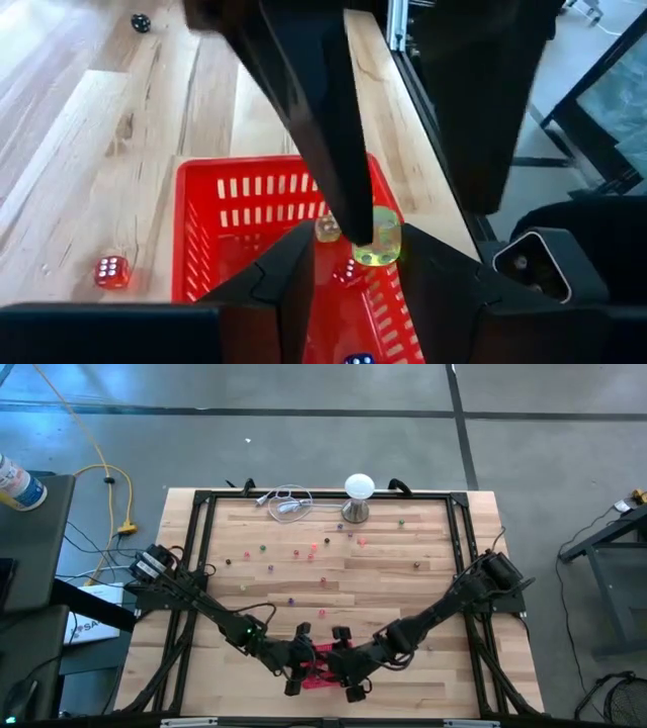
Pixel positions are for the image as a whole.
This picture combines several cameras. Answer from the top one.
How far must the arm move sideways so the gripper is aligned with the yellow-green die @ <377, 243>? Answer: right: 0.2 inches
